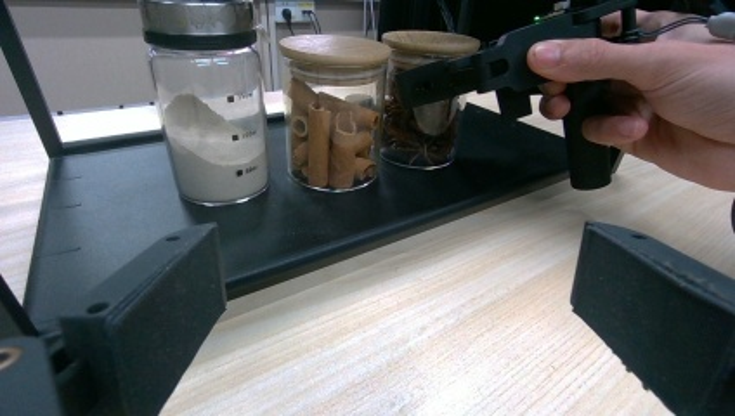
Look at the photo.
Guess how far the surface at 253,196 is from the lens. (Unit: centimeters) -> approx. 24.7 centimeters
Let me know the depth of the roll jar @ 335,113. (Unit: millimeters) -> approx. 242 millimeters
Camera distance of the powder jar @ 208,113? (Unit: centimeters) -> approx. 21.1 centimeters
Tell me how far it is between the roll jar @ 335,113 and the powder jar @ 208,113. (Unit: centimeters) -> approx. 7.6 centimeters
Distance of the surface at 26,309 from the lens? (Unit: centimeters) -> approx. 16.0 centimeters
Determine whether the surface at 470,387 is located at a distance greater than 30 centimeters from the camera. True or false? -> false
